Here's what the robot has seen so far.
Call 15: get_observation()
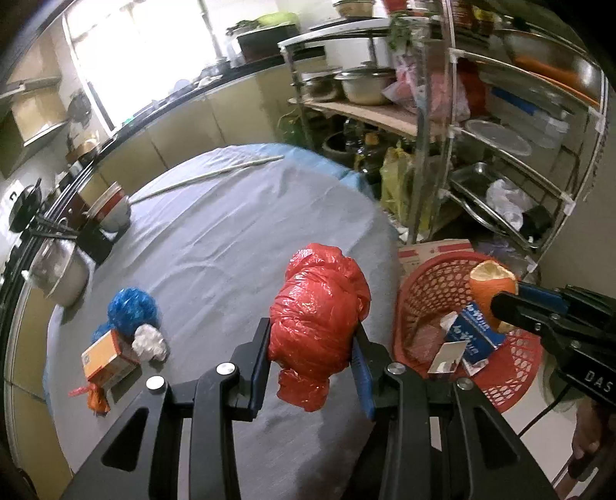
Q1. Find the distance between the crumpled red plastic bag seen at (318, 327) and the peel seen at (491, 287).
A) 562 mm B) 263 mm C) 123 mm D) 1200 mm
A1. C

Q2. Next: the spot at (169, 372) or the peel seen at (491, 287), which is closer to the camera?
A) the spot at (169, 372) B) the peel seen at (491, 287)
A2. B

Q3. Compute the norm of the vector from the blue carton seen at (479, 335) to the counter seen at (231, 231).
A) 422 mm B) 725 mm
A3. A

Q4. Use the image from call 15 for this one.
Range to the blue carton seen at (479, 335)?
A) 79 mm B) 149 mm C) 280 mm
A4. C

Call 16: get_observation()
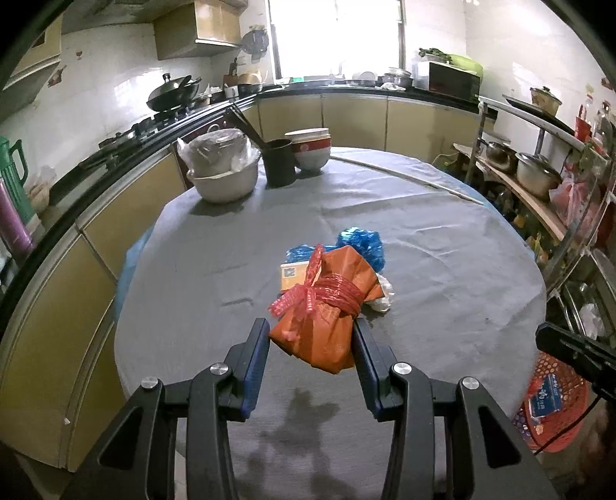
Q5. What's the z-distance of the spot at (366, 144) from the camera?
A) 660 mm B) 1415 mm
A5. B

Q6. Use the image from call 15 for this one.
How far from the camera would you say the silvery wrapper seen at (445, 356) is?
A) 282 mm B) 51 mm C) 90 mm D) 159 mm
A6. A

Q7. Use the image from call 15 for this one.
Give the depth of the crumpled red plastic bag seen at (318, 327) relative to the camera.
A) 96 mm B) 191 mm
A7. A

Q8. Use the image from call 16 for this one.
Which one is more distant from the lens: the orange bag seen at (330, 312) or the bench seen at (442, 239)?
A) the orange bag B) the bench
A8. B

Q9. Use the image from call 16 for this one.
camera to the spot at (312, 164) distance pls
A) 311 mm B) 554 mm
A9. B

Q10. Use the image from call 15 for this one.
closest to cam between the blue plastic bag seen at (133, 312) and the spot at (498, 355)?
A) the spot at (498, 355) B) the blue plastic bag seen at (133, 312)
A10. B

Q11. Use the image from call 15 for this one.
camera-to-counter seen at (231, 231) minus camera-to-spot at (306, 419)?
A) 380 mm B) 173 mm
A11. B

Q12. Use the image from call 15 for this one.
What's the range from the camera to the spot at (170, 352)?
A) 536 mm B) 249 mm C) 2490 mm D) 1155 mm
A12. B

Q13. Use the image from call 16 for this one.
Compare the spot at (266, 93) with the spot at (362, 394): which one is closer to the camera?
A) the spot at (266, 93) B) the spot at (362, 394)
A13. B

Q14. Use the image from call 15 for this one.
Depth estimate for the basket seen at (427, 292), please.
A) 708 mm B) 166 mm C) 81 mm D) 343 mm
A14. D

